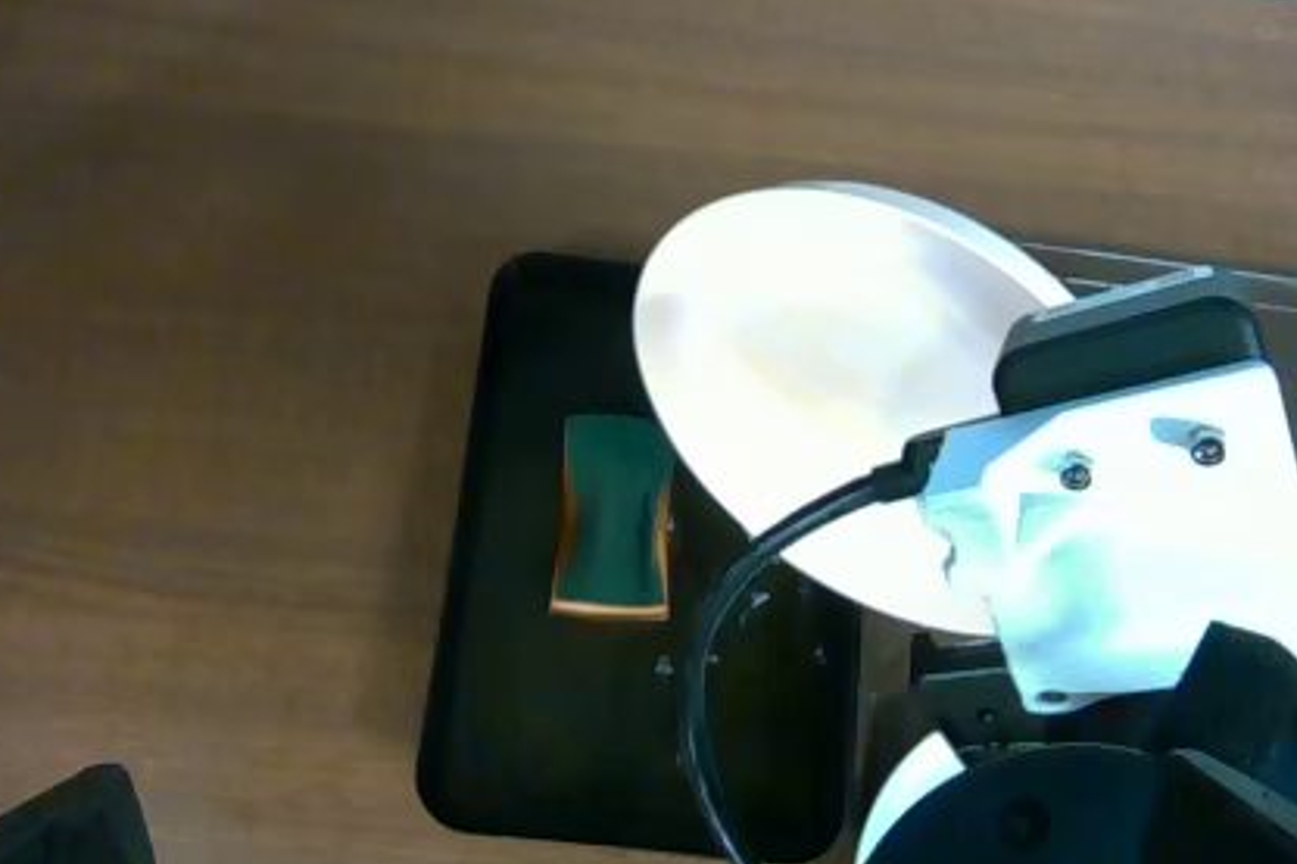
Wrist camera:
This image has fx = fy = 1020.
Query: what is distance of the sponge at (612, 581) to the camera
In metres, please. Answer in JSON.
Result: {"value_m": 0.476}
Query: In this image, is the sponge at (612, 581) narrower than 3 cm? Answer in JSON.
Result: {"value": false}
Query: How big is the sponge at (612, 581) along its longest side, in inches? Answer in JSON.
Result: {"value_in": 3.9}
